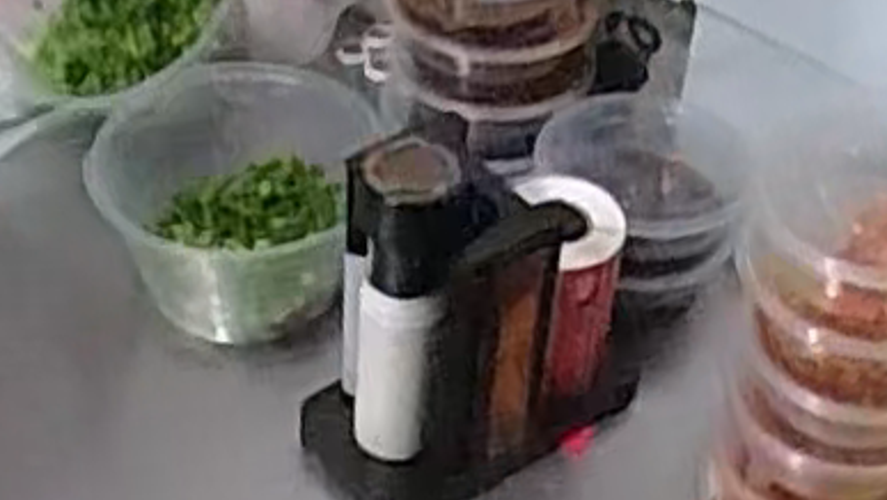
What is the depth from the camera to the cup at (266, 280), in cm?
76.5
